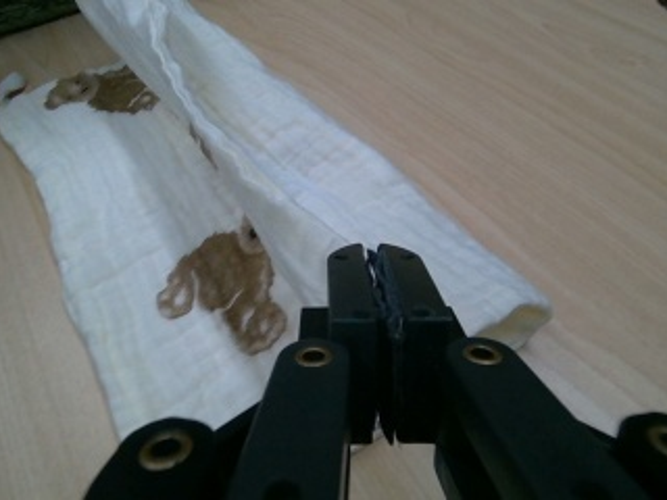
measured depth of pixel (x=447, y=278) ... 18 centimetres
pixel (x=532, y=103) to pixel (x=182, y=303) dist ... 22 centimetres
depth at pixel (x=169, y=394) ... 17 centimetres
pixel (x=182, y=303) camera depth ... 19 centimetres
